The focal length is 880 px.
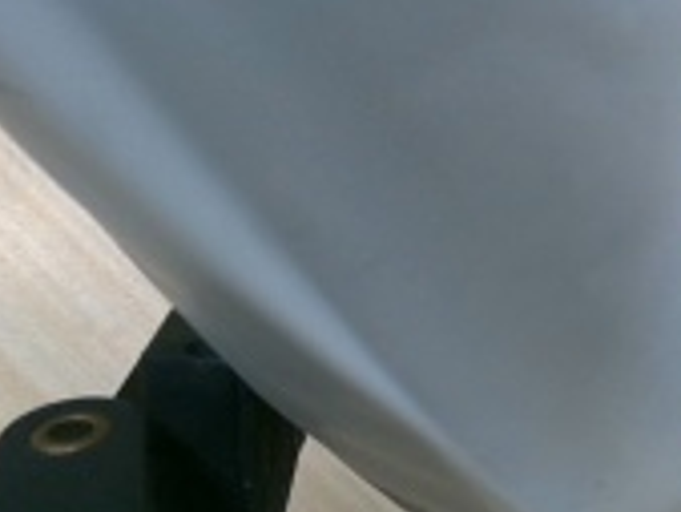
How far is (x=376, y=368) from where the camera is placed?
0.207 feet

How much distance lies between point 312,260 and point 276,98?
1.1 centimetres

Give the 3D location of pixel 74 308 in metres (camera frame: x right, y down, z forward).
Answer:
(-0.052, 0.010, 0.180)

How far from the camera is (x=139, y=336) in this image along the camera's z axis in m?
0.178

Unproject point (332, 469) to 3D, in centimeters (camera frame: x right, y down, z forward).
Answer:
(-0.1, 4.1, 17.1)

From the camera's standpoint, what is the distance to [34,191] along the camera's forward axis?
0.191 metres

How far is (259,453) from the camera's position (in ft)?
0.252

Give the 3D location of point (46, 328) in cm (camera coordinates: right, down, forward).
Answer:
(-5.6, 1.4, 17.7)

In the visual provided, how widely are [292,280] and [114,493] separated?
1.9cm

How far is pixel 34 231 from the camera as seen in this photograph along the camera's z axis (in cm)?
18.7

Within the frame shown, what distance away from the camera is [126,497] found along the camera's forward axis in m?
0.062

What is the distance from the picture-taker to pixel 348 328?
6.1cm

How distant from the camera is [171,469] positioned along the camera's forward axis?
7.4cm

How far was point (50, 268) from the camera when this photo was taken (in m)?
0.183
